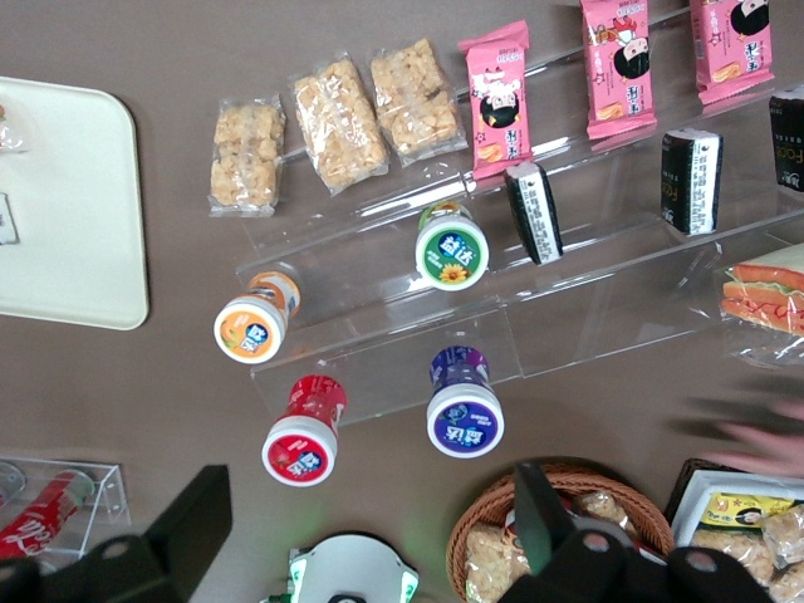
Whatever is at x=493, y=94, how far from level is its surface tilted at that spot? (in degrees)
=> 3
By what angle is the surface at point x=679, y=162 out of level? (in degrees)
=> 89
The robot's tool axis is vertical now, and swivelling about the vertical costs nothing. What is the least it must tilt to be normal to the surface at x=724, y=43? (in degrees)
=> 3
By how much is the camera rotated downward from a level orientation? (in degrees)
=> 69
